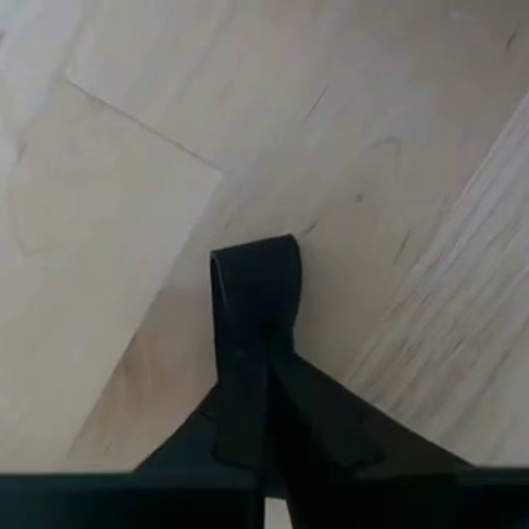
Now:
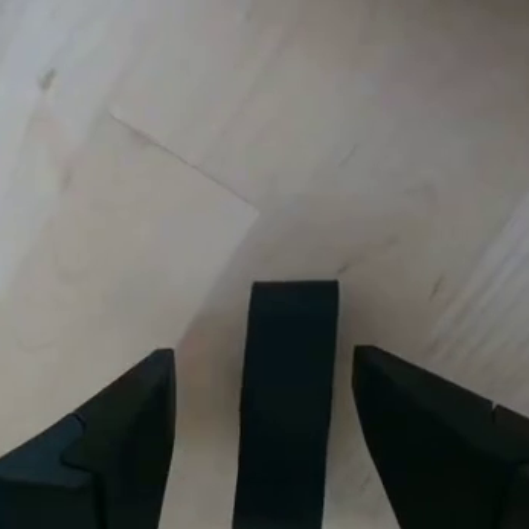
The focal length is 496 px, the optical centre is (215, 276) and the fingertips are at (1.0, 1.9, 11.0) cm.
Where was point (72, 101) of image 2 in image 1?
[24, 65]
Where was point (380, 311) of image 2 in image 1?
[347, 271]
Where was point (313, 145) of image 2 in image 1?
[274, 102]
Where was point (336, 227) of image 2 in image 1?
[301, 186]
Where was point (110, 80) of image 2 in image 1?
[63, 41]
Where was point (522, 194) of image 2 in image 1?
[488, 143]
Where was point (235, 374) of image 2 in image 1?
[205, 345]
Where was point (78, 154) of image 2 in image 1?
[34, 122]
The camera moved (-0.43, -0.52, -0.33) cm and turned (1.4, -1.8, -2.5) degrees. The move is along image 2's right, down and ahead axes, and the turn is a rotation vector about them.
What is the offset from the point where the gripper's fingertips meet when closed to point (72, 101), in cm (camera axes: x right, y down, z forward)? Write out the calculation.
Same point in image 1: (24, 65)
Lens distortion: small
With the camera's turn undone = (24, 65) rotated by (-1.4, 1.8, 2.5) degrees = (52, 74)
Shift in y = 74 - 101 = -27 px
Pixels from centre = 74 - 276 = -202 px
Depth = (focal length * move down - pixels from centre * move ahead) / shift = (496 * (-0.52) - (-202) * (-0.33)) / (-27) = (-257.92 - 66.66) / (-27) = -324.58 / (-27) = 12.0 cm
Right of the camera = (x - centre x) * depth / focal length = (72 - 215) * 12.0 / 496 = -3.5 cm
Down from the camera = (y - centre y) * depth / focal length = (101 - 276) * 12.0 / 496 = -4.2 cm
Offset = (right, down, depth) - fingertips = (-3.5, -4.2, 12.0) - (1.0, 1.9, 11.0) = (-4.5, -6.1, 1.0) cm
Would closing now pinch that exact spot? no
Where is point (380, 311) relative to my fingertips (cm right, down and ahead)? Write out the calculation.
Same point in image 1: (347, 271)
Lens distortion: small
With the camera's turn undone = (347, 271) rotated by (-1.4, 1.8, 2.5) degrees = (364, 289)
Shift in y = 289 - 311 = -22 px
Pixels from centre = 289 - 276 = 13 px
Depth = (focal length * move down - pixels from centre * move ahead) / shift = (496 * (-0.52) - 13 * (-0.33)) / (-22) = (-257.92 - (-4.29)) / (-22) = -253.63 / (-22) = 11.5 cm
Right of the camera = (x - centre x) * depth / focal length = (380 - 215) * 11.5 / 496 = 3.8 cm
Down from the camera = (y - centre y) * depth / focal length = (311 - 276) * 11.5 / 496 = 0.8 cm
Offset = (right, down, depth) - fingertips = (3.8, 0.8, 11.5) - (1.0, 1.9, 11.0) = (2.8, -1.1, 0.5) cm
Would closing now pinch that exact spot? maybe
